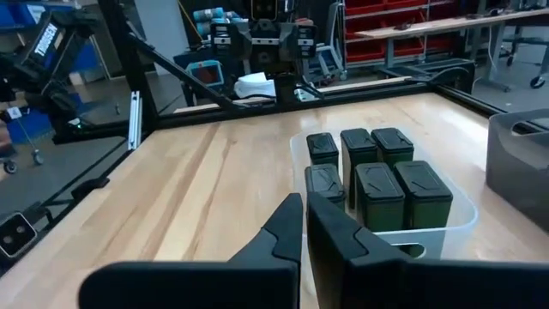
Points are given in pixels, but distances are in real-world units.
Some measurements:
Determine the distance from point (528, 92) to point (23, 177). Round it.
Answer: about 541 centimetres
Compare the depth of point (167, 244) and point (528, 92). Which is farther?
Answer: point (528, 92)
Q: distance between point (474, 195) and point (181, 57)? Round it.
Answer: about 277 centimetres
